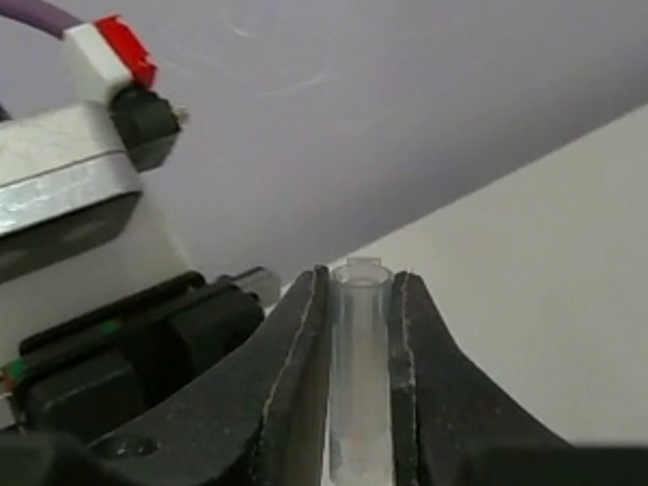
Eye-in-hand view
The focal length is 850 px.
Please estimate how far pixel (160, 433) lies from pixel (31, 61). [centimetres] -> I get 61.3 cm.
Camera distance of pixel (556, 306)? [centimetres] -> 59.8 cm.
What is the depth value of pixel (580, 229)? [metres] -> I'd say 0.647 m.
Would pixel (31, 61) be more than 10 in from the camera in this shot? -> yep
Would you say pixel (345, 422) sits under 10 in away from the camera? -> yep
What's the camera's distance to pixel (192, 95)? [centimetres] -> Pixel (192, 95) sits about 68.7 cm away.
